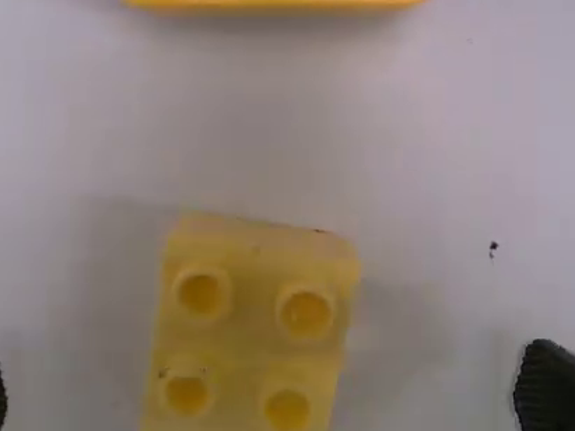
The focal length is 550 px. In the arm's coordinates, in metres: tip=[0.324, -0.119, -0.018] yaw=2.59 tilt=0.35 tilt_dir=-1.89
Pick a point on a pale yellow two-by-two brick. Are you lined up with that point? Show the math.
Pale yellow two-by-two brick: pixel (246, 357)
Where the gripper would land: (260, 374)
Offset right in the picture ≈ -0.002 m
Offset up in the picture ≈ 0.005 m
Picture right, in the arm's axes = (cos(yaw), sin(yaw)) = (cos(2.59), sin(2.59)) = (-0.852, 0.524)
Picture up, in the arm's axes = (-sin(yaw), cos(yaw)) = (-0.524, -0.852)
Move = offset right * picture right + offset up * picture up = -0.002 * (-0.852, 0.524) + 0.005 * (-0.524, -0.852) = (-0.001, -0.005) m
Target = tip + move = (0.324, -0.119) + (-0.001, -0.005) = (0.323, -0.124) m
Distance to move = sqrt((-0.001)^2 + (-0.005)^2) = 0.005 m
Lined up (within 0.02 m)? 0.005 < 0.02, so yes
